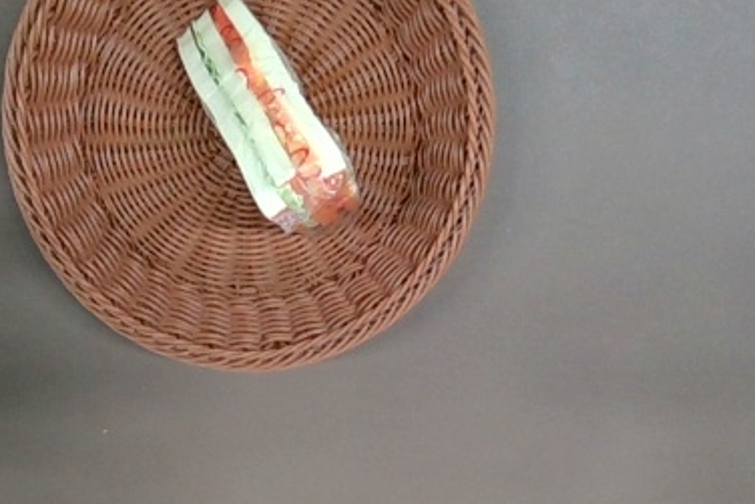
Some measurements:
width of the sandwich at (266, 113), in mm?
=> 49 millimetres
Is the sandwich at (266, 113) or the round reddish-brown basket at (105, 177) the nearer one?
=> the sandwich
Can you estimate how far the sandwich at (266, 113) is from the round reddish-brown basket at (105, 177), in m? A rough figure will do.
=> 0.14 metres
